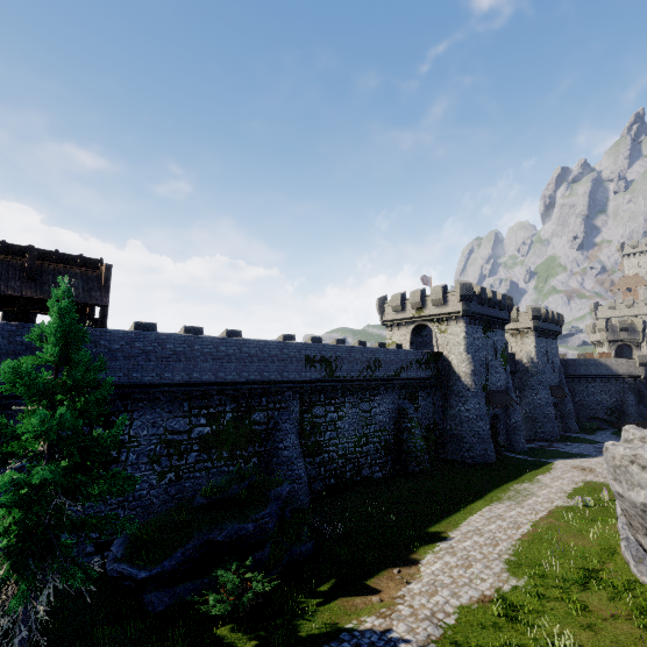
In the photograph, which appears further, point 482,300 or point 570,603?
point 482,300

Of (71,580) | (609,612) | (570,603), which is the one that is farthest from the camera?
(570,603)

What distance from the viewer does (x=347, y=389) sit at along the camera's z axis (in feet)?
93.6

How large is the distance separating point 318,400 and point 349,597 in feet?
44.0

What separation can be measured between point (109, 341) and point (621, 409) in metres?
70.5

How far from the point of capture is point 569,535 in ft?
59.6

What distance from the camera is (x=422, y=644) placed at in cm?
1149

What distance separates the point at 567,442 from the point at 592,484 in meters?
20.6

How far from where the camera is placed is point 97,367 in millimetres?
10748

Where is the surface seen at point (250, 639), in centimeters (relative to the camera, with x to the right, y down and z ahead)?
(-221, 961, 1164)

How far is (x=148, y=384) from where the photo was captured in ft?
60.8

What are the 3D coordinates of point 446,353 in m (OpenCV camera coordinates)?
(12.48, 3.04, 37.88)

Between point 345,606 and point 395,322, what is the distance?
3140cm

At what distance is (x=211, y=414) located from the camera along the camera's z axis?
2114 centimetres

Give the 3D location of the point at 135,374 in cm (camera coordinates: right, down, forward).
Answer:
(-911, 246, 1819)

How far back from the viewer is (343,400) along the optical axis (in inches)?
1119

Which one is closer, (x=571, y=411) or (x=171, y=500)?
(x=171, y=500)

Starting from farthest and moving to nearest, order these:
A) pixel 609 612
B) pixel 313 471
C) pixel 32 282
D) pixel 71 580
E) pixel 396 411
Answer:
1. pixel 396 411
2. pixel 313 471
3. pixel 32 282
4. pixel 609 612
5. pixel 71 580

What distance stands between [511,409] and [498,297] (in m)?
12.3

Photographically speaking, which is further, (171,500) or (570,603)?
(171,500)

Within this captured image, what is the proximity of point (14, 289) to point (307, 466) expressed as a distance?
18980 millimetres

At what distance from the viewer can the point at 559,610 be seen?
12.7m

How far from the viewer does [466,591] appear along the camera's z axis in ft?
46.4
